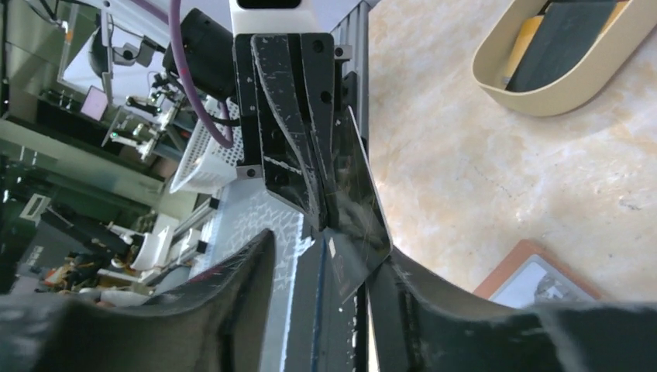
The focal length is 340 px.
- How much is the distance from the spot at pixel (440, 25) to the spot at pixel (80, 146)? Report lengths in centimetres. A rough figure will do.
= 565
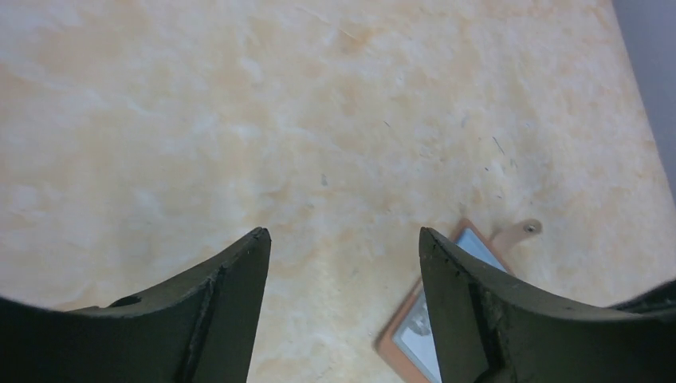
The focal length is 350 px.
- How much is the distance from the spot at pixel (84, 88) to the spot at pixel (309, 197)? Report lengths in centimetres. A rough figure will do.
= 18
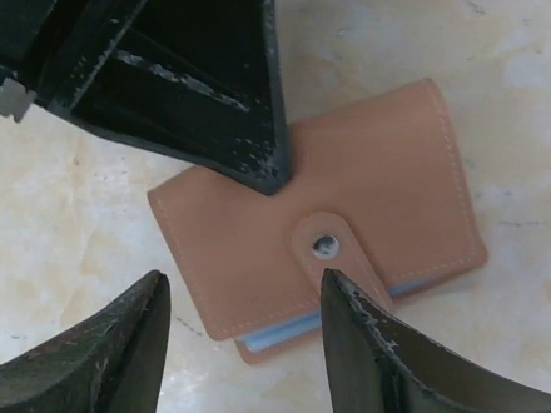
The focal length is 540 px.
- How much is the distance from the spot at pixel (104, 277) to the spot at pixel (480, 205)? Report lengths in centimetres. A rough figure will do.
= 15
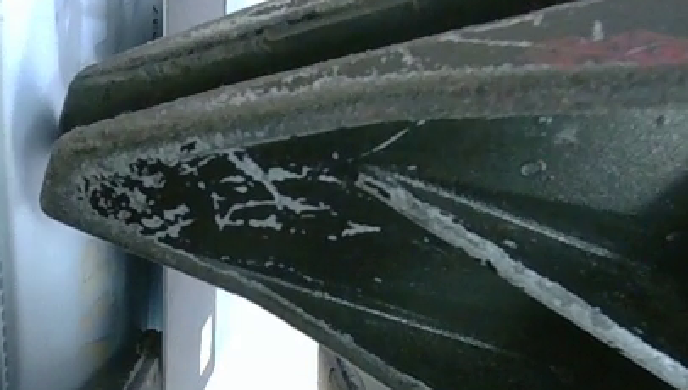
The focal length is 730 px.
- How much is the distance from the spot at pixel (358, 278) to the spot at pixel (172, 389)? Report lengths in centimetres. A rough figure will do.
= 6
